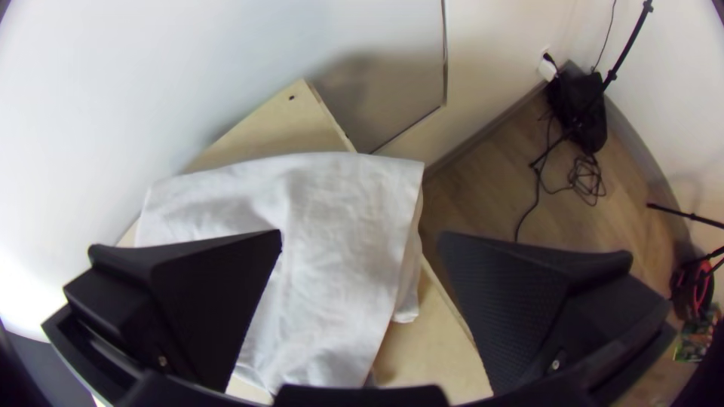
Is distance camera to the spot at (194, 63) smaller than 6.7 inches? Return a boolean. False
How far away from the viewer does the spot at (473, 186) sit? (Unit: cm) The spot at (473, 186) sits about 101.0 centimeters away.
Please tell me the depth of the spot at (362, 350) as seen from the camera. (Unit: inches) Its depth is about 5.4 inches.
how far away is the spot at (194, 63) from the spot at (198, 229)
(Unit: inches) That's roughly 7.2 inches.
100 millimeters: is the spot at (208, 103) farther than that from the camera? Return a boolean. True
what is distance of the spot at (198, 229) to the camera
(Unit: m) The spot at (198, 229) sits about 0.194 meters away.
